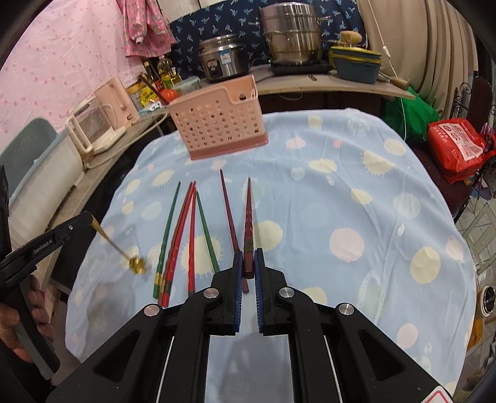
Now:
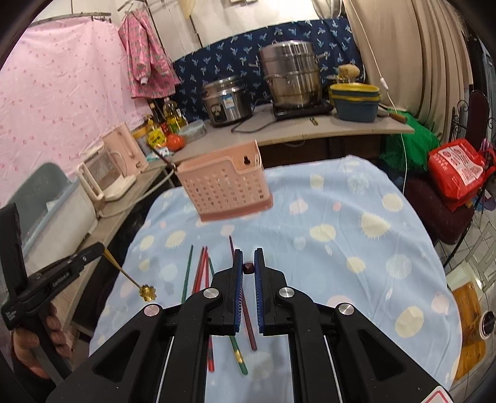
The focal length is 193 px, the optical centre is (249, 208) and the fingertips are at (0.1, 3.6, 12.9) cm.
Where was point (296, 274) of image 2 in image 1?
[295, 203]
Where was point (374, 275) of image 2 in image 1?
[382, 208]
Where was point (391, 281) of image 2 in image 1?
[401, 217]
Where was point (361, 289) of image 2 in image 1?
[369, 222]
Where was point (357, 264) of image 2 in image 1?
[362, 196]
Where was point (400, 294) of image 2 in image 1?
[413, 232]
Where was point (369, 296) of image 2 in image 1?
[379, 231]
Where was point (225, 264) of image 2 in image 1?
[214, 198]
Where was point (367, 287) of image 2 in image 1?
[376, 220]
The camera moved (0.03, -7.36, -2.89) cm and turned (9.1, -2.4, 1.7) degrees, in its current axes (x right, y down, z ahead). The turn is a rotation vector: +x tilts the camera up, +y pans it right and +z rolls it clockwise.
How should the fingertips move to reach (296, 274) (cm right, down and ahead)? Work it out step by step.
Match in image 1: (295, 203)
Lens distortion: too large to triangulate
Estimated depth ≈ 29.9 cm
Right of the camera ≈ 7.8 cm
Down from the camera ≈ 10.9 cm
From the fingertips = (right, down, depth) - fingertips = (7.8, 10.9, 29.9) - (0.1, 3.6, 12.9) = (7.7, 7.3, 17.0) cm
Between the fingers? no
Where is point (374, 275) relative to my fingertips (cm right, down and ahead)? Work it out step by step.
Match in image 1: (382, 208)
Lens distortion: too large to triangulate
Estimated depth ≈ 23.6 cm
Right of the camera ≈ 19.1 cm
Down from the camera ≈ 10.2 cm
From the fingertips = (right, down, depth) - fingertips = (19.1, 10.2, 23.6) - (0.1, 3.6, 12.9) = (19.0, 6.6, 10.7) cm
Between the fingers? no
